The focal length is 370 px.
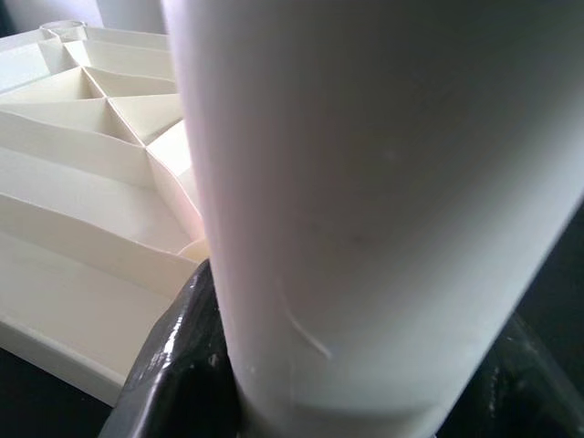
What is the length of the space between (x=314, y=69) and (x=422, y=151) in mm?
16

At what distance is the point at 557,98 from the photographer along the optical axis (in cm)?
4.2

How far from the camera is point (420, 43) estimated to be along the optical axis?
38mm

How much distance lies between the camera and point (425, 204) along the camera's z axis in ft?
0.153

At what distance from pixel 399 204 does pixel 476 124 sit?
0.013 metres

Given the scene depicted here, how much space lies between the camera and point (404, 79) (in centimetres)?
4.0

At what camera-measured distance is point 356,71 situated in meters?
0.040

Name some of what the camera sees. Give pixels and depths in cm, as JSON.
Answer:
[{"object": "leg", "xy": [366, 200], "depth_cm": 4.6}]

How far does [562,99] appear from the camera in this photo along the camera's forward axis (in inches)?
1.66

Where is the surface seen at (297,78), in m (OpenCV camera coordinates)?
(0.001, -0.015, 0.042)

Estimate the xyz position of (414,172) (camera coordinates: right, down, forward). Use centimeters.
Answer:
(1.5, -0.5, 4.5)

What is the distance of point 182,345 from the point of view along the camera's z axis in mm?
57

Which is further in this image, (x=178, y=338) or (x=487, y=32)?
(x=178, y=338)

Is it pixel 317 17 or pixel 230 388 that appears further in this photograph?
pixel 230 388

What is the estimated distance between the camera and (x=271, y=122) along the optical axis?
0.045 meters
